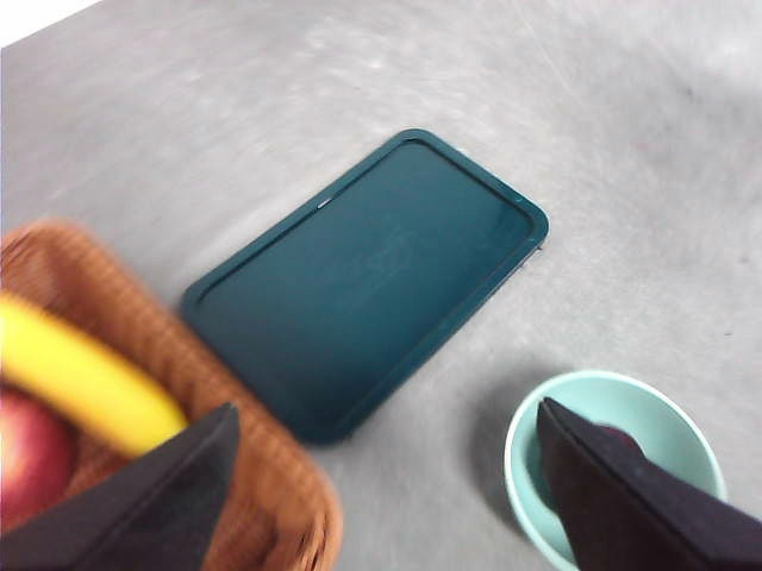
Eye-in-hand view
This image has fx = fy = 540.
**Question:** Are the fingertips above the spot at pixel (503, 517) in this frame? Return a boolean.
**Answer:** True.

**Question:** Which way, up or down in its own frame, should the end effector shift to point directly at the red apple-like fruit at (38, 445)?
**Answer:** Shift down.

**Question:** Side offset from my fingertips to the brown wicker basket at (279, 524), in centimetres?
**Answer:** My estimate is 6 centimeters left.

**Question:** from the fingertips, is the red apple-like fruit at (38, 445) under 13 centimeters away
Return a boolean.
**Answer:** False

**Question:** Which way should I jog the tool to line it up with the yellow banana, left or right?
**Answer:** Left, no doubt.

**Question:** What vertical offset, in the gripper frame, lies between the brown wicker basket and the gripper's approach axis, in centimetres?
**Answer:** It's 17 centimeters down.

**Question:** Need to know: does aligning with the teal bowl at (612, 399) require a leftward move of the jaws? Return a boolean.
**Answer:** False

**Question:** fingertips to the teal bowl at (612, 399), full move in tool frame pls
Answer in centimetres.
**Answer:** Move 14 centimeters right, 12 centimeters down and 20 centimeters forward.

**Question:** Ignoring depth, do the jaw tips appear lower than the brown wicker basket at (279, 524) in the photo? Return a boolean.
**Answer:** False.

